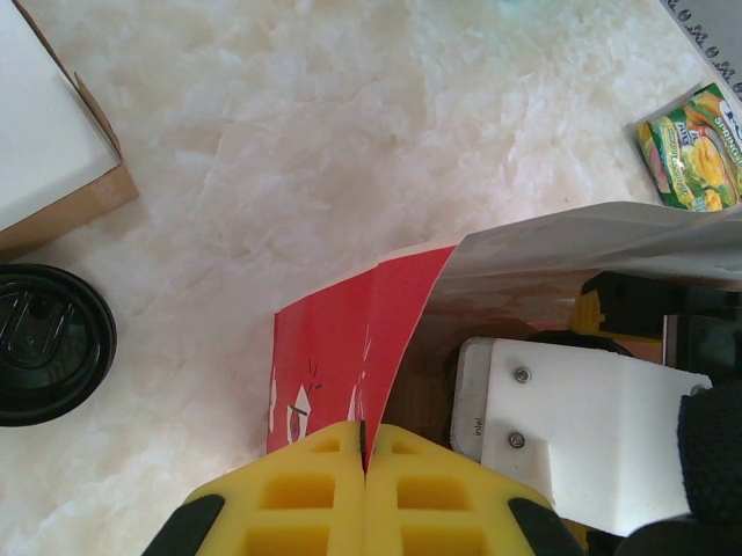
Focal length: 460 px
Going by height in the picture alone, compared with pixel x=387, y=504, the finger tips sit higher.
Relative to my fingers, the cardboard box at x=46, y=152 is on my left.
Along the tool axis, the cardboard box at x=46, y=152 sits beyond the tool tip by 19.1 centimetres.
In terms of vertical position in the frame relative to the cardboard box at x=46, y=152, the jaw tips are further down.
